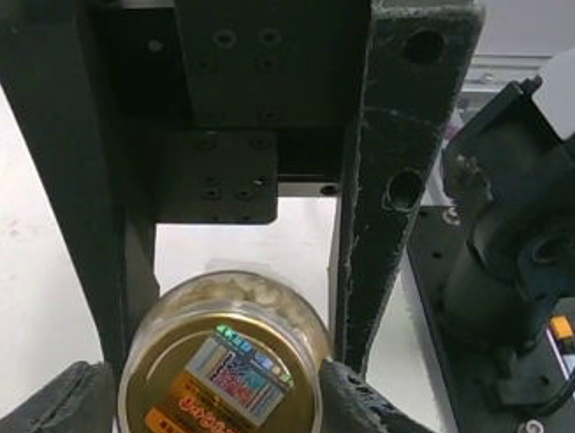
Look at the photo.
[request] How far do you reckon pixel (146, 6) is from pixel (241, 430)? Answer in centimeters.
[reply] I get 9.5cm.
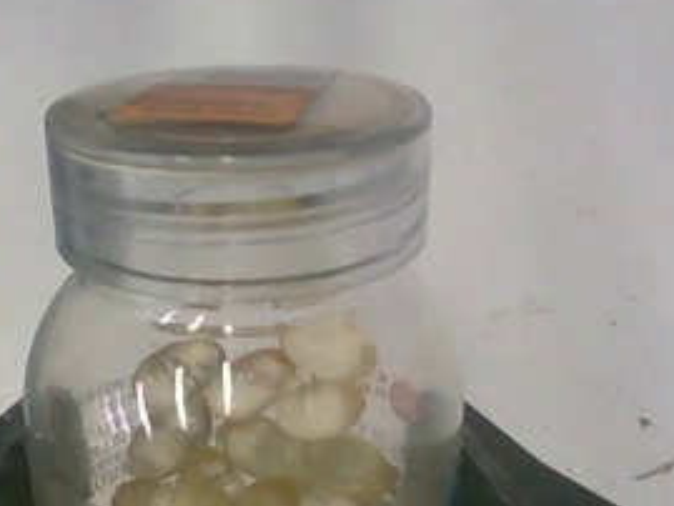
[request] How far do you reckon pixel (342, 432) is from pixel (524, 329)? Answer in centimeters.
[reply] I get 26.1cm.
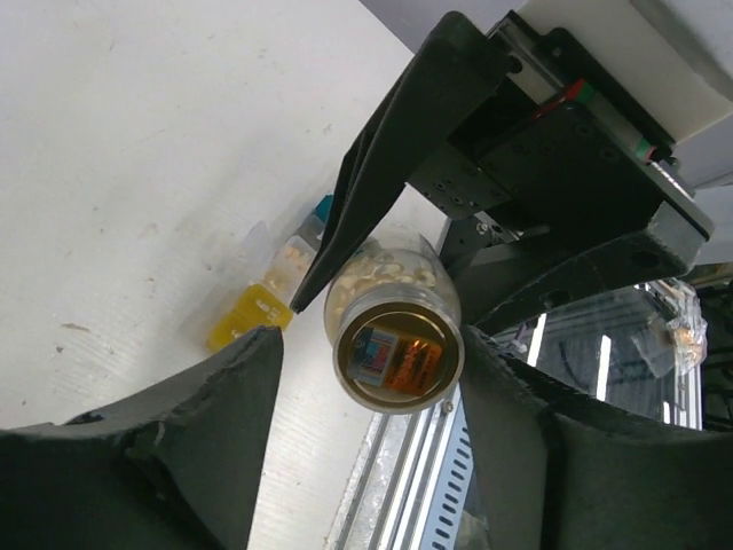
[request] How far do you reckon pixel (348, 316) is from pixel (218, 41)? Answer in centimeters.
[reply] I get 38.7cm.
